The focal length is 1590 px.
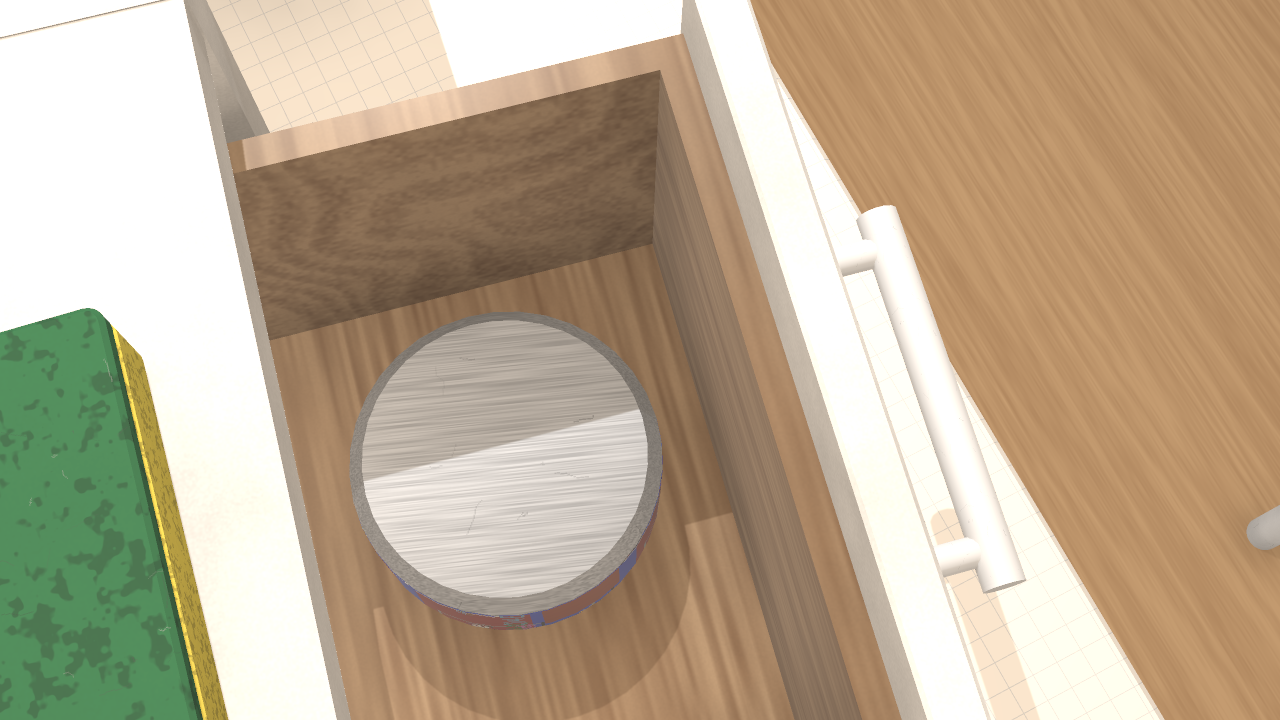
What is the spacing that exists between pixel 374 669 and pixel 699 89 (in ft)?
0.614

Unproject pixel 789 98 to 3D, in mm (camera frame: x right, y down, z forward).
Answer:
(49, -86, 524)

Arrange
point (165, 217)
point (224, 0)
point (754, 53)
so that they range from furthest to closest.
point (224, 0)
point (754, 53)
point (165, 217)

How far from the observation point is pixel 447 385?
43.4 centimetres

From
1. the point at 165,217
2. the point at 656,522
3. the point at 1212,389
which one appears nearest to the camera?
the point at 165,217

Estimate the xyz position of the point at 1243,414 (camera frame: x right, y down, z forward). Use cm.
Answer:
(52.2, 4.7, 137.6)

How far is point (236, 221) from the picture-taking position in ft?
1.068

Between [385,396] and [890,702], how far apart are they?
6.63 inches

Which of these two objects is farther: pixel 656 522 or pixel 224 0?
pixel 224 0

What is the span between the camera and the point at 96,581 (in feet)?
0.880

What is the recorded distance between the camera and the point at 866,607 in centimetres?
34.1

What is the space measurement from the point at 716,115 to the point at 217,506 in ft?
0.476

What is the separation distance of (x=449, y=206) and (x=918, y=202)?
41.84 inches

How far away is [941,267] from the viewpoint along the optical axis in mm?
1415

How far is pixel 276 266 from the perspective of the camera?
42.6 cm

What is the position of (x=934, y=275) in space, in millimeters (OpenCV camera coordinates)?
(261, -75, 1413)

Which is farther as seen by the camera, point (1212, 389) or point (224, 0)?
point (1212, 389)

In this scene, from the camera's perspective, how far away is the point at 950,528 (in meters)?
0.480

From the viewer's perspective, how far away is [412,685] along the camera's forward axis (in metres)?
0.444

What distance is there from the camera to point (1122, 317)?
4.600 ft

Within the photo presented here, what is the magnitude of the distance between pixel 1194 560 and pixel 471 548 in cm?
105.5

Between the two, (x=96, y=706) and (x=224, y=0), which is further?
(x=224, y=0)

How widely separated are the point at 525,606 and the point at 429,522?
0.034 m
